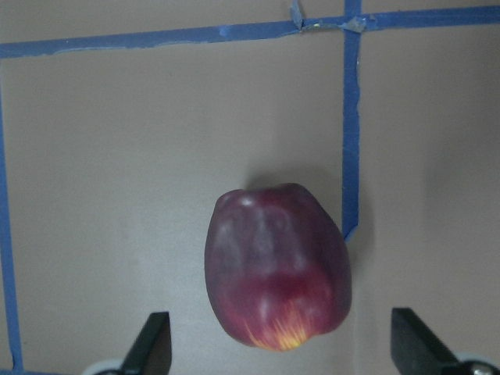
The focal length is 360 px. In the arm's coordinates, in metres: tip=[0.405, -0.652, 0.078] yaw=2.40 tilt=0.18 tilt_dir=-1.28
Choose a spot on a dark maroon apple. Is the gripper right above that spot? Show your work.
Dark maroon apple: at (278, 269)
Going straight down, the gripper lands at: (280, 308)
Offset right in the picture ~ -0.001 m
Offset up in the picture ~ 0.017 m
Picture right, in the arm's axes = (cos(yaw), sin(yaw)) = (cos(2.40), sin(2.40)) = (-0.737, 0.675)
Picture up, in the arm's axes = (-sin(yaw), cos(yaw)) = (-0.675, -0.737)
Move = offset right * picture right + offset up * picture up = -0.001 * (-0.737, 0.675) + 0.017 * (-0.675, -0.737) = (-0.011, -0.013) m
Goal = tip + move = (0.405, -0.652) + (-0.011, -0.013) = (0.394, -0.665) m
Length of the move = sqrt((-0.011)**2 + (-0.013)**2) = 0.017 m
Lined up (within 0.02 m)? 0.017 < 0.02, so yes
